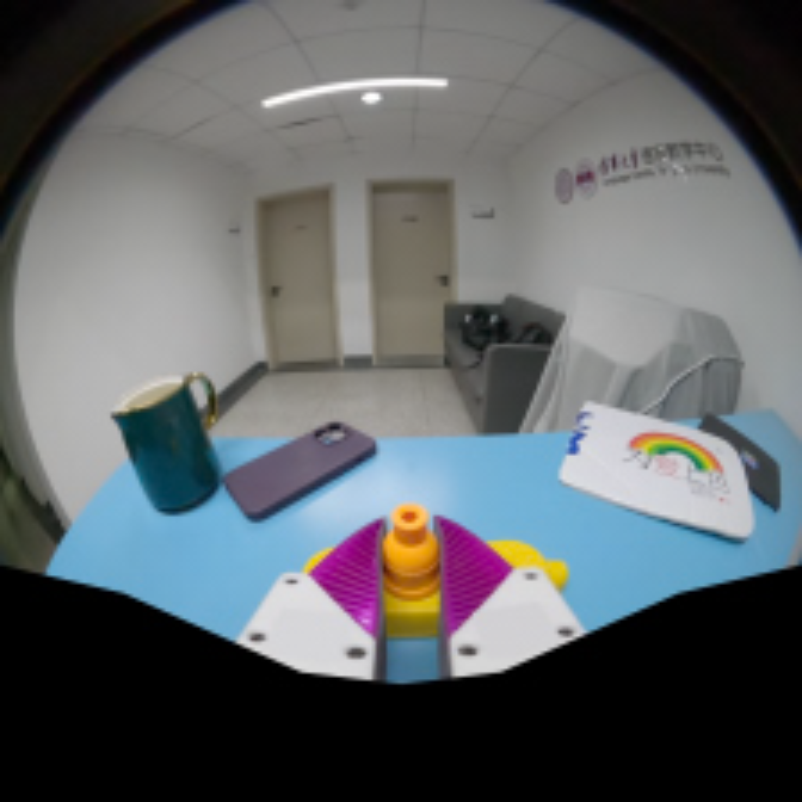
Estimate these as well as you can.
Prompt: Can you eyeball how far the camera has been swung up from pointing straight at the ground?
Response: About 65 degrees

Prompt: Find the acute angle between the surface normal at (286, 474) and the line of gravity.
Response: About 0 degrees

